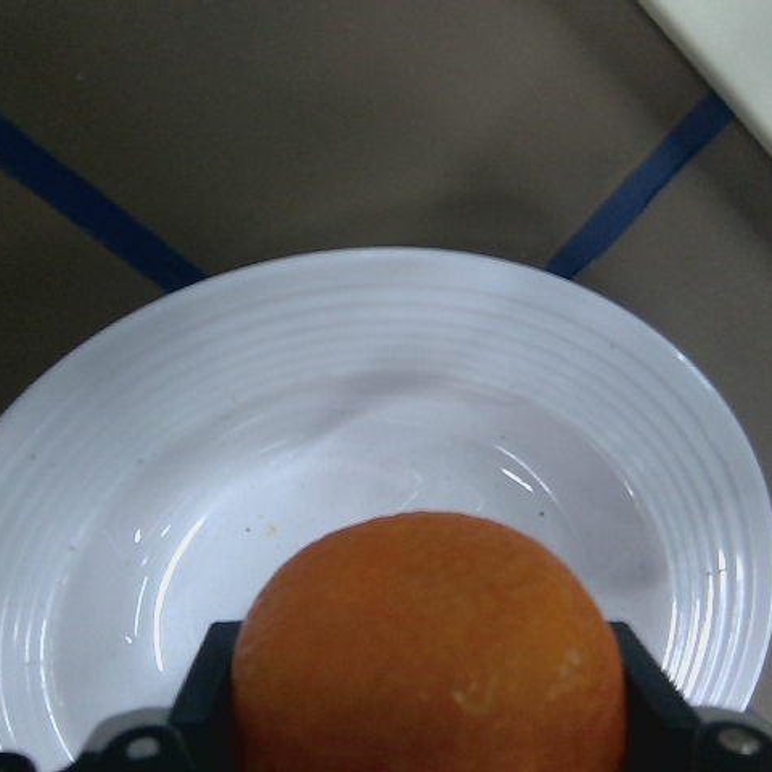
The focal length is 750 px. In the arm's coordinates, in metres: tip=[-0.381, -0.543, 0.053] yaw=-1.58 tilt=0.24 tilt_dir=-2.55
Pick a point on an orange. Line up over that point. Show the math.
Orange: at (423, 642)
Where the gripper would land: (370, 527)
Error right in the picture: about -0.003 m
Error up in the picture: about 0.024 m (measured parallel to the ground, though from here the point appears below the landing spot)
Picture right, in the arm's axes = (cos(yaw), sin(yaw)) = (cos(-1.58), sin(-1.58)) = (-0.009, -1.000)
Picture up, in the arm's axes = (-sin(yaw), cos(yaw)) = (1.000, -0.009)
Move = error right * picture right + error up * picture up = -0.003 * (-0.009, -1.000) + 0.024 * (1.000, -0.009) = (0.024, 0.003) m
Goal = tip + move = (-0.381, -0.543) + (0.024, 0.003) = (-0.357, -0.540) m
Distance to move = sqrt(0.024^2 + 0.003^2) = 0.024 m
Lined up before the move (within 0.02 m)? 0.024 >= 0.02, so no
